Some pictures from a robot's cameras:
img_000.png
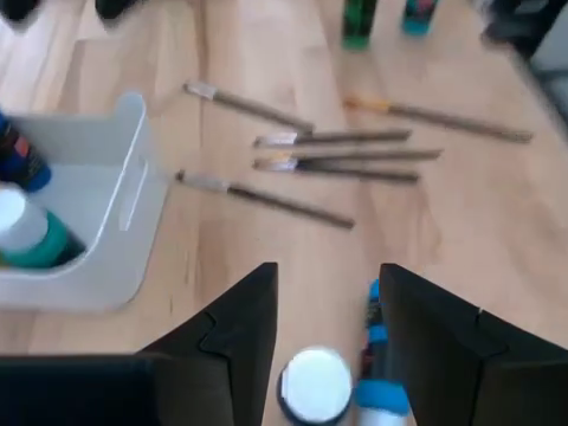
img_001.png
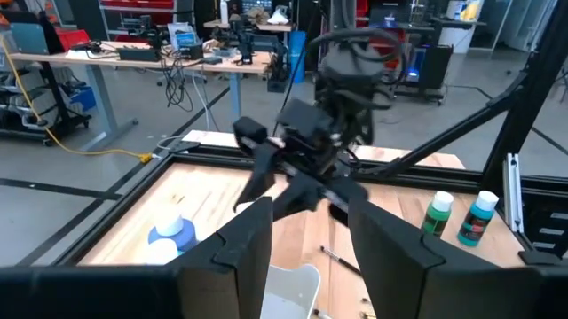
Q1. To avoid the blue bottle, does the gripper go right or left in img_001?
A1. right

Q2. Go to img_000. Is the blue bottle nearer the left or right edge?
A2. right

